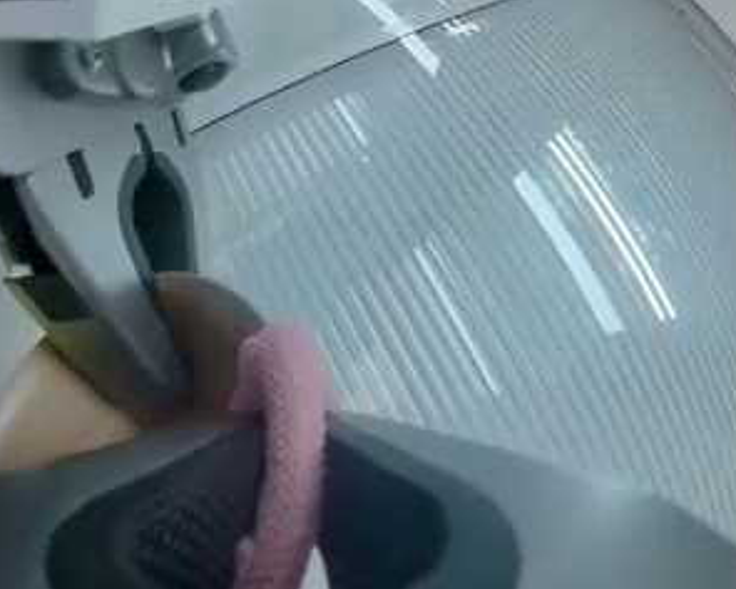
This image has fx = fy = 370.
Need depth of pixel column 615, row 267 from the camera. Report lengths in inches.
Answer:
about 21 in
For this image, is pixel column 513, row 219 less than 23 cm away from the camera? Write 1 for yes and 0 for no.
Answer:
0
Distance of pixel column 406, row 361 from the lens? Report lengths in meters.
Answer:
about 0.50 m
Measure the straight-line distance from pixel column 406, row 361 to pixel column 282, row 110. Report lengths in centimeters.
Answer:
about 41 cm
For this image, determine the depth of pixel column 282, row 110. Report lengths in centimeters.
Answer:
about 52 cm
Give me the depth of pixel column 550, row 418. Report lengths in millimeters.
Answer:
about 499 mm
